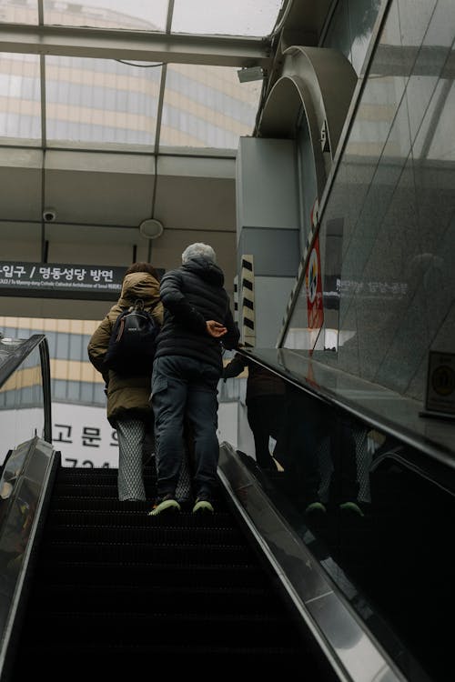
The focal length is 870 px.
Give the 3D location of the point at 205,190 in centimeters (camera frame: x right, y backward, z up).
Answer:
(-34, -1330, 231)

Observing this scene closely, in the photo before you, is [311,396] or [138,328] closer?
[311,396]

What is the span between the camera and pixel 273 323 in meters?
10.7

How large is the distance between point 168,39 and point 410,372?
7.74 m

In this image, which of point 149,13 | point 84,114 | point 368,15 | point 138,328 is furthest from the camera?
point 84,114

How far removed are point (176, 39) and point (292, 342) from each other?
5247 millimetres

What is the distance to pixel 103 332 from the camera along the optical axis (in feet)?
19.4

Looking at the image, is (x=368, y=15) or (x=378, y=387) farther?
(x=368, y=15)

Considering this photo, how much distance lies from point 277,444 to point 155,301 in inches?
62.6

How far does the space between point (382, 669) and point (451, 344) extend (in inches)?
74.5

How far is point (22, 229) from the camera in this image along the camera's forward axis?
14.2m

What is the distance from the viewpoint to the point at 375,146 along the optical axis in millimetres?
5602

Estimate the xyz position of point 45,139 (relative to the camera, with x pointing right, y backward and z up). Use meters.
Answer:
(-2.72, -12.95, 3.01)

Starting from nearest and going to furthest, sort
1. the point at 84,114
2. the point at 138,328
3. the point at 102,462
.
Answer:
1. the point at 138,328
2. the point at 84,114
3. the point at 102,462

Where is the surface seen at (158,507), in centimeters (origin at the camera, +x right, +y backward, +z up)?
(-38, -479, -92)

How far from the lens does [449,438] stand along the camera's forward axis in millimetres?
2592

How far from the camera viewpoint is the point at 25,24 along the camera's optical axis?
10.8 meters

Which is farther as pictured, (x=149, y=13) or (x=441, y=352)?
(x=149, y=13)

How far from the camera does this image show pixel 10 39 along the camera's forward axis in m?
10.8

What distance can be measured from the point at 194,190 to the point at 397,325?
884 centimetres

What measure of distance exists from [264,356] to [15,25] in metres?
7.17

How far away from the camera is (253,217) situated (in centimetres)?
1122

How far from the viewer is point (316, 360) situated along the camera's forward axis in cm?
643
